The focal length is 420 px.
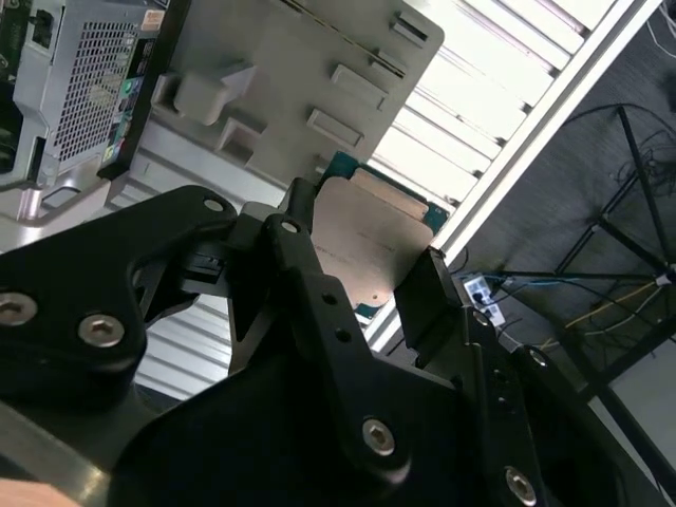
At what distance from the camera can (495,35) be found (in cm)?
39.0

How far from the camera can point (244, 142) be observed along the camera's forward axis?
1.414 feet

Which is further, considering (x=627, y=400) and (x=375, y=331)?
(x=627, y=400)

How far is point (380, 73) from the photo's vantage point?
0.398 m

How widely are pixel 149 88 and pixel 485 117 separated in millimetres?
335

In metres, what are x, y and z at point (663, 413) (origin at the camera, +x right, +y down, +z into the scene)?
(0.889, 0.441, 1.123)

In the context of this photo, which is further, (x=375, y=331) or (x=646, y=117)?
(x=646, y=117)

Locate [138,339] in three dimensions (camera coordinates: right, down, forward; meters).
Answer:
(-0.030, 0.013, 0.062)

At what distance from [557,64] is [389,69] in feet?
0.552

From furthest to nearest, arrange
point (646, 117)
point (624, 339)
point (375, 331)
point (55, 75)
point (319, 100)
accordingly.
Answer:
point (624, 339), point (646, 117), point (375, 331), point (319, 100), point (55, 75)

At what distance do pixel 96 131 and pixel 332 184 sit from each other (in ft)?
1.038

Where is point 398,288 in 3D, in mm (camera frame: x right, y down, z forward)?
(23, 14, 152)

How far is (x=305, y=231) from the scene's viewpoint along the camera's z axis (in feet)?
0.363

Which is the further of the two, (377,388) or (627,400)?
(627,400)

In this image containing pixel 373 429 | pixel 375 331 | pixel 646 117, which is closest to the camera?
pixel 373 429

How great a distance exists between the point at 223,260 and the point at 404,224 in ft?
0.211

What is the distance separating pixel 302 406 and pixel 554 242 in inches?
59.46

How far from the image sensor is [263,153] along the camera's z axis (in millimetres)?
438

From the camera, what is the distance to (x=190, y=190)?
4.14 inches

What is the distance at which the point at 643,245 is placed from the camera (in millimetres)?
1382

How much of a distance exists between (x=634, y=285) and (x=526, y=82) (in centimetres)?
138.9

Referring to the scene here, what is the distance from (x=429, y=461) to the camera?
0.226 feet

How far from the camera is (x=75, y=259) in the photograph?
0.229 ft
